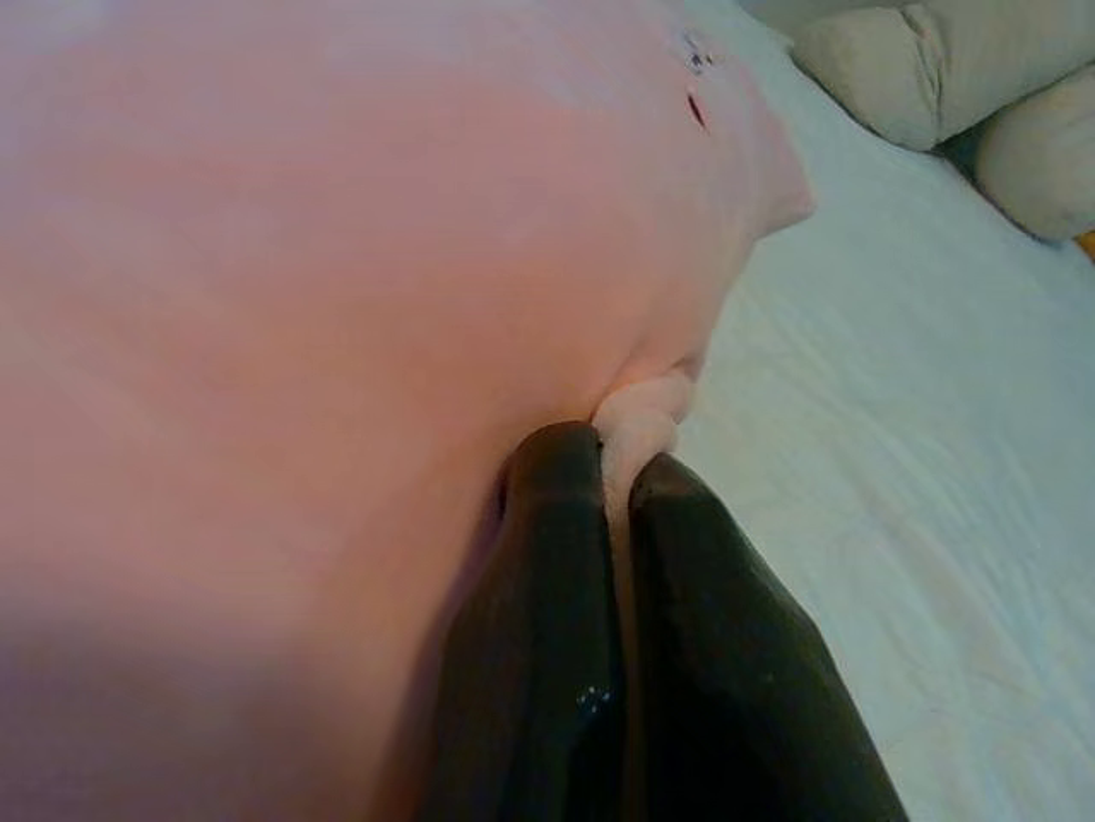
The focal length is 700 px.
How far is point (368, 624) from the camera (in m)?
0.075
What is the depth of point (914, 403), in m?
0.493
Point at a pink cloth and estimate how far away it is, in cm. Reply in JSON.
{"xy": [295, 458], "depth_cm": 7.8}
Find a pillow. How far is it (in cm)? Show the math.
Position in the image: (917, 69)
Edges: (813, 75), (1063, 75)
Size in pixels = 1063 - 813 = 250 px
Physical size ~ 31.4 cm
Distance from the camera = focal length * physical size / size in pixels = 700 * 31.4 / 250 = 87.9 cm
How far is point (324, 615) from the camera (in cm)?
7.4
